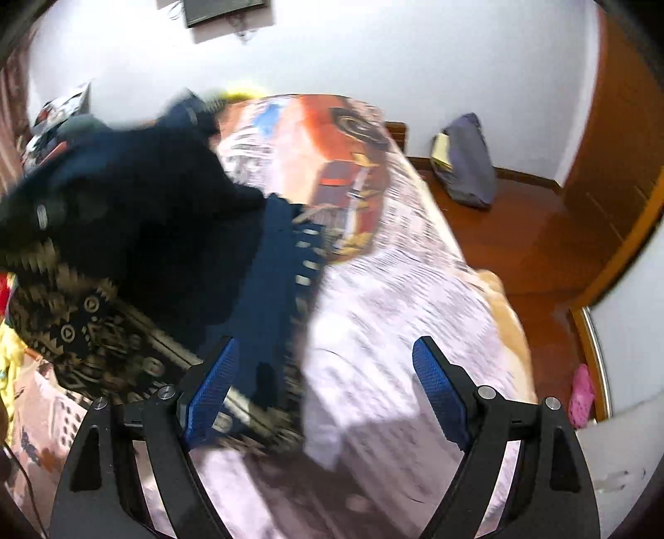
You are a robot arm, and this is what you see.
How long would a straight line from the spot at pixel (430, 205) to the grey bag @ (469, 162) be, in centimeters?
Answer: 90.5
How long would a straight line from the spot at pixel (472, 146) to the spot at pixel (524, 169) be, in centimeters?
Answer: 67.1
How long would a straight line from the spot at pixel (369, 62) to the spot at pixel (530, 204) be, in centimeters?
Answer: 120.5
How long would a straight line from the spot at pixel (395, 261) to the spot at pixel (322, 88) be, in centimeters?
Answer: 115.5
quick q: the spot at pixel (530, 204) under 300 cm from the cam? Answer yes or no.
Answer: Yes.
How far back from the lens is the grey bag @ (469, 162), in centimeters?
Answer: 100.2
